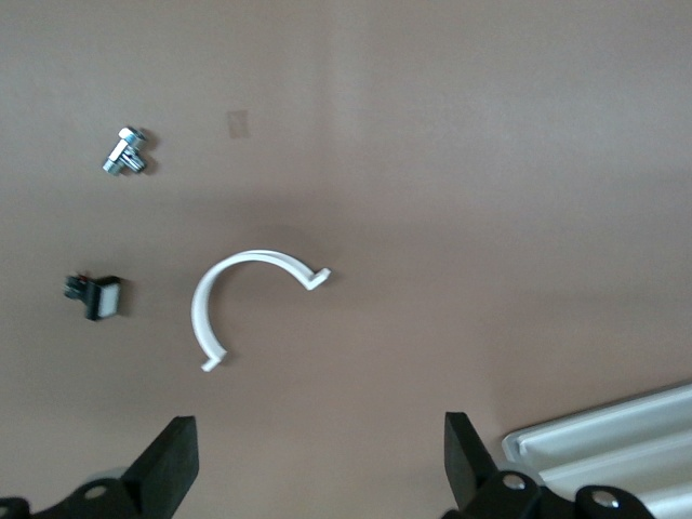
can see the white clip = YES.
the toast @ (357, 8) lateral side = No toast in this image.
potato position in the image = No potato in this image.
